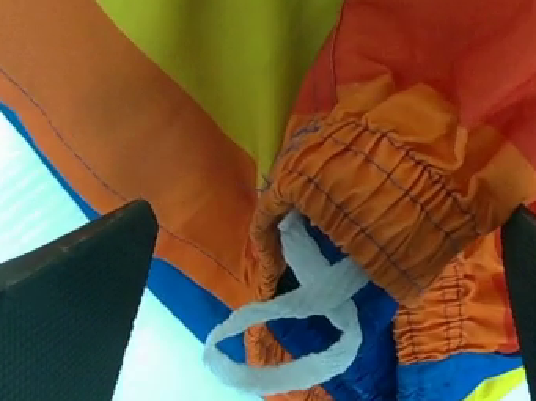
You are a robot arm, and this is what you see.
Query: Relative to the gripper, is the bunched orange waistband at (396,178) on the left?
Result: no
